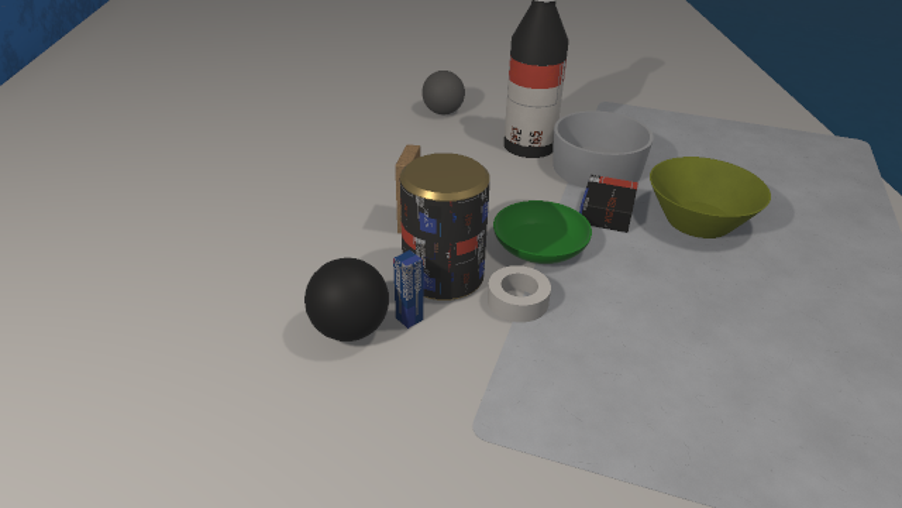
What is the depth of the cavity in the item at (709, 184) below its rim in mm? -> Approximately 40 millimetres.
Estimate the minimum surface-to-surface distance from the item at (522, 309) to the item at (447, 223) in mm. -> Approximately 10 millimetres.
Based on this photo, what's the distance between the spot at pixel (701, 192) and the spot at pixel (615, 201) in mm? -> Approximately 111 millimetres.
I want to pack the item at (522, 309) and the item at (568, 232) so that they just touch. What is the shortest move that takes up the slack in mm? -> Approximately 17 millimetres.
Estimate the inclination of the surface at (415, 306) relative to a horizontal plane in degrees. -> Approximately 90 degrees.
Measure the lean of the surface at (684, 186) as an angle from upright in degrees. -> Approximately 32 degrees.
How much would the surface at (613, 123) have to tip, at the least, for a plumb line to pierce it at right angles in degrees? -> Approximately 85 degrees.
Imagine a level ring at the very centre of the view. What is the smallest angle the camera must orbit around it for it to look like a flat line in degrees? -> Approximately 37 degrees.
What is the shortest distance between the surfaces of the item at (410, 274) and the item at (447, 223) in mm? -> Approximately 17 millimetres.
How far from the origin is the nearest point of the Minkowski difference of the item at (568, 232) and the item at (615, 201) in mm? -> Approximately 9 millimetres.
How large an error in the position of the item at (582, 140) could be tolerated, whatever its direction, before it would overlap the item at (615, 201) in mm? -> Approximately 6 millimetres.
